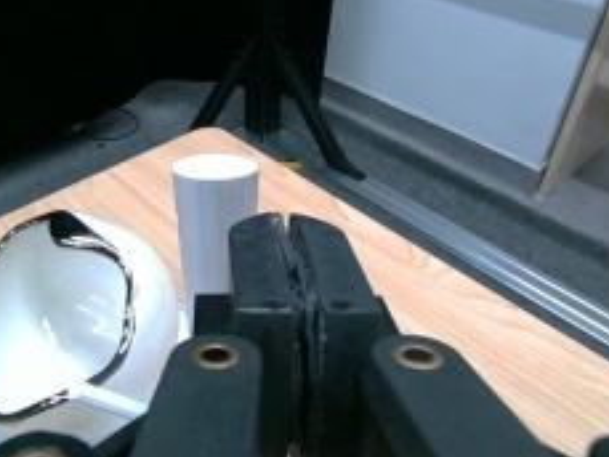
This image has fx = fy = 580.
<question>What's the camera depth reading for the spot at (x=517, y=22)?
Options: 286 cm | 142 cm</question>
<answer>142 cm</answer>
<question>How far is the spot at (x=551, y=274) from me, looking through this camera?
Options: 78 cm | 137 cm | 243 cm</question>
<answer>137 cm</answer>
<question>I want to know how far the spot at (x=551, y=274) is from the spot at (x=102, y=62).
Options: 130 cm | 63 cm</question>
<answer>130 cm</answer>
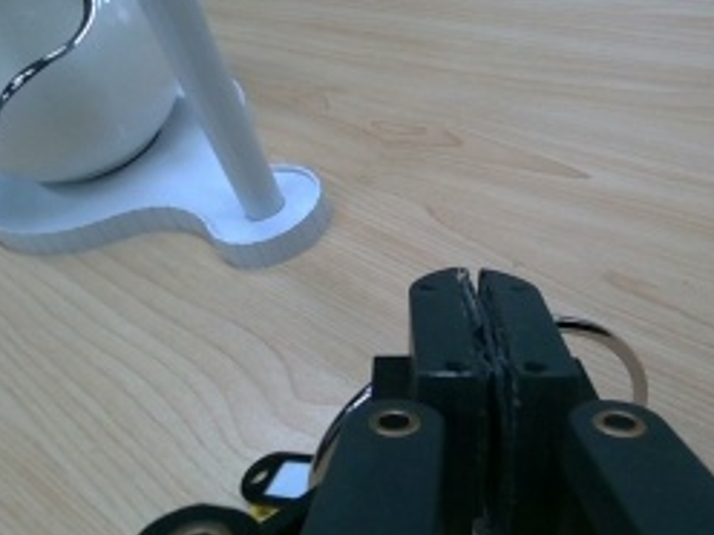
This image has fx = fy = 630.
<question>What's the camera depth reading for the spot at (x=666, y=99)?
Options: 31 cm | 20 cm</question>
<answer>31 cm</answer>
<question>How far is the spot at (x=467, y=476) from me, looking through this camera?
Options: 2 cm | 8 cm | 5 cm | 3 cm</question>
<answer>8 cm</answer>
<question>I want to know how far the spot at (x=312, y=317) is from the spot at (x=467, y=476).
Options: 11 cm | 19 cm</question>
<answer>19 cm</answer>
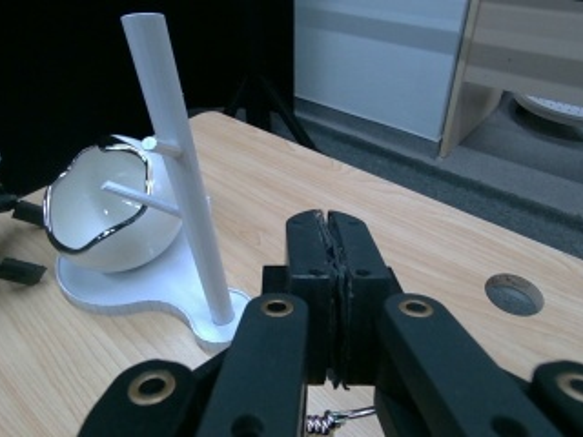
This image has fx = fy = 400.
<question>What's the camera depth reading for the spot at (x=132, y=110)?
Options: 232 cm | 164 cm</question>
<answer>164 cm</answer>
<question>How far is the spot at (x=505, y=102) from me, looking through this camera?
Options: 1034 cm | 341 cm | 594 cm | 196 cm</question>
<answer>196 cm</answer>
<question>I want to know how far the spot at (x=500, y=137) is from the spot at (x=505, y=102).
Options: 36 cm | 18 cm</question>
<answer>36 cm</answer>
